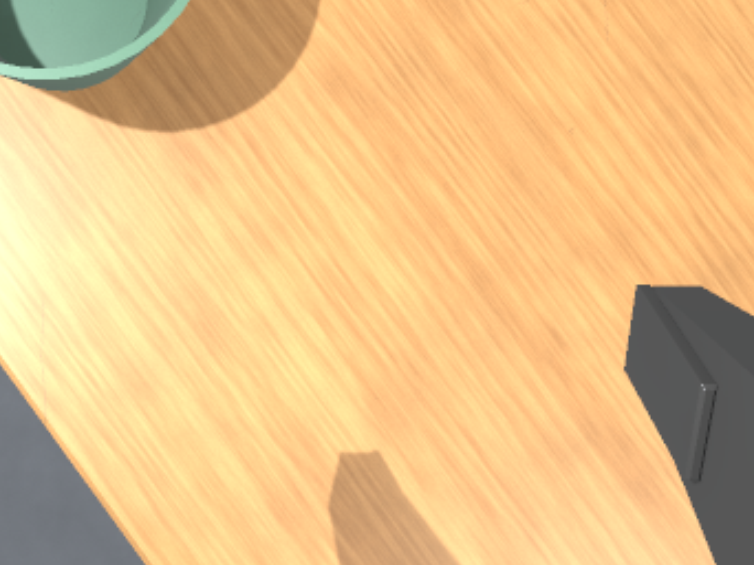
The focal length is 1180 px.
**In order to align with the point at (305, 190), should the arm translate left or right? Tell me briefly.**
Confirmed: right.

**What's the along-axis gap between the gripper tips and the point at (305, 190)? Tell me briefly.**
0.24 m along the approach axis.

